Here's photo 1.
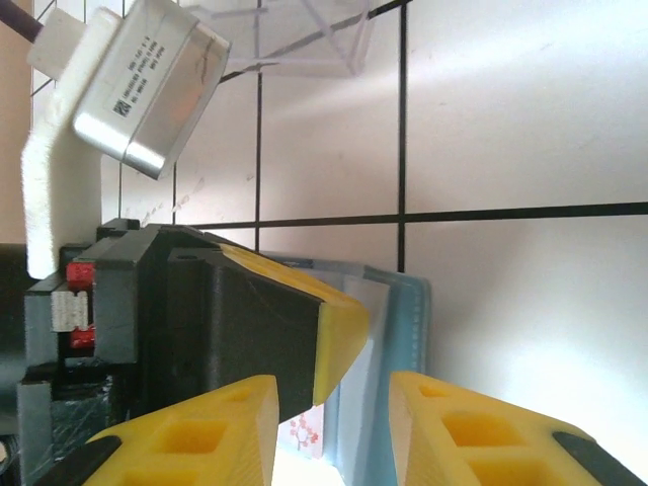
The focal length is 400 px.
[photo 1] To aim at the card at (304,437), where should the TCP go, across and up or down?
Needs 1.2 centimeters to the left and 10.5 centimeters down to point at the card at (304,437).
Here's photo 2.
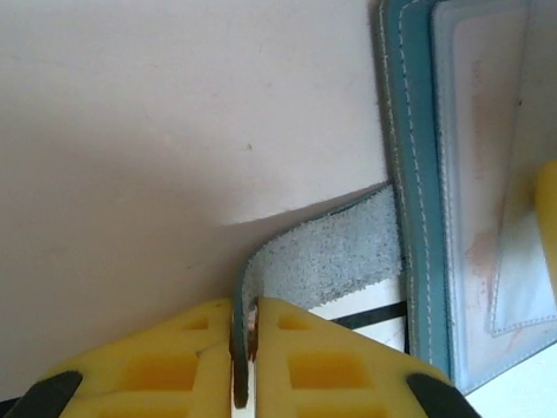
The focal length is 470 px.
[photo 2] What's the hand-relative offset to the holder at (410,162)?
Move 3.6 centimeters to the right, 2.5 centimeters up and 2.1 centimeters forward.
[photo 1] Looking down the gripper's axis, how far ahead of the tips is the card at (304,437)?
7.0 centimeters.
